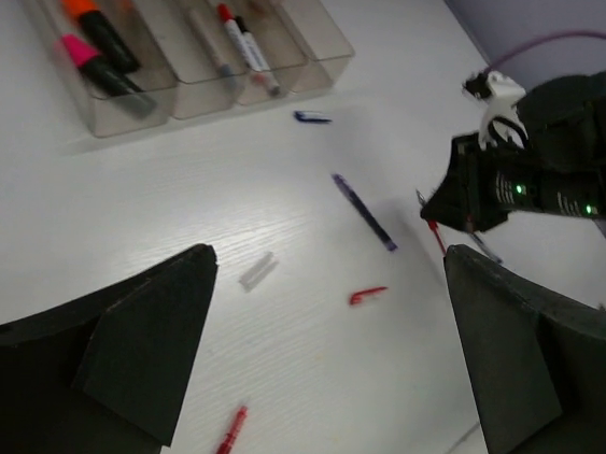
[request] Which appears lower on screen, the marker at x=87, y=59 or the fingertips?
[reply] the fingertips
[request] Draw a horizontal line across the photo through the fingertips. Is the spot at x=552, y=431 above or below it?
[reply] below
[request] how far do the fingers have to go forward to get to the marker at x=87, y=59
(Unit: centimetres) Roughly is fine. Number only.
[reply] 29
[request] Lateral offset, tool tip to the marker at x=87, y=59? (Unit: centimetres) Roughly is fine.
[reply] 24 to the left
